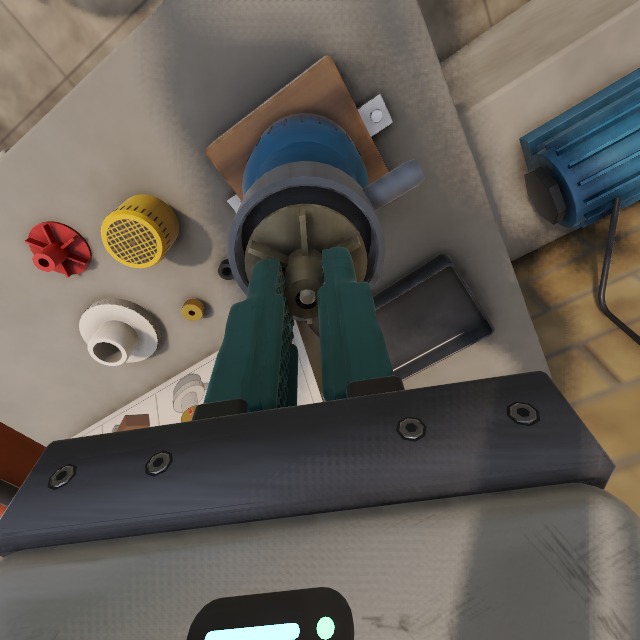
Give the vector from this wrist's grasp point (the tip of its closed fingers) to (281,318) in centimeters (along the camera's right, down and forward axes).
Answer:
(-0.6, 1.5, -3.9)

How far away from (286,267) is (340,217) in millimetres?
30

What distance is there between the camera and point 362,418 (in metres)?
0.064

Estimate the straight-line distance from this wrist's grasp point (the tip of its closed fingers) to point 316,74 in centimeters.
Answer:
17.7

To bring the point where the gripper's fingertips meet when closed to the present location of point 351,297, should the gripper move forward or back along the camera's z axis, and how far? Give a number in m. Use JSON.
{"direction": "back", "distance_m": 0.041}

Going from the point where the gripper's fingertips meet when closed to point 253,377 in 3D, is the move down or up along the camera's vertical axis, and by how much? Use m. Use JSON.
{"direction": "down", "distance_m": 0.029}

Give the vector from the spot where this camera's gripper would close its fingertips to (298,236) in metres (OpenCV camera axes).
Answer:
(-0.004, -0.020, 0.003)

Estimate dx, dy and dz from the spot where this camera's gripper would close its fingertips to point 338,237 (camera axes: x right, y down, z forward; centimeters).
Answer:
(1.3, -2.0, 0.4)

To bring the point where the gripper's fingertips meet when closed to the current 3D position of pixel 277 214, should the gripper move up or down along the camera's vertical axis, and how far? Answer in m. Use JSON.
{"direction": "up", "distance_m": 0.028}

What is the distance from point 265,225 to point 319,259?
0.026 metres

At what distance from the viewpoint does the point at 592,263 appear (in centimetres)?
61.5

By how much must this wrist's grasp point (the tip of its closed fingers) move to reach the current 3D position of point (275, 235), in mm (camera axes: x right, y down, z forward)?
(-13, -20, 2)

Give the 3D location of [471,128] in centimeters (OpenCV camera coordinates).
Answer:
(23.3, -29.5, 57.1)

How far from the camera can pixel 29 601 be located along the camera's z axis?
0.049 metres

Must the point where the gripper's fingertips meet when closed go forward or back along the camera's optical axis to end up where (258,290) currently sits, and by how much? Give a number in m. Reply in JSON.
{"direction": "back", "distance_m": 0.027}

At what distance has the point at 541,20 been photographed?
0.673 meters

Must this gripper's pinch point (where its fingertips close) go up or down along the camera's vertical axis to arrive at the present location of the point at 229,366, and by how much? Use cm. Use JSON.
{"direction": "down", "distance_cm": 2.7}

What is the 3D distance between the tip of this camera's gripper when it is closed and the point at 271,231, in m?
0.026

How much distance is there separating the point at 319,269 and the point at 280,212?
1.11 inches

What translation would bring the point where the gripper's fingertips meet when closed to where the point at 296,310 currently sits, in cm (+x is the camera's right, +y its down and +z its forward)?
(-0.4, 1.1, -0.8)
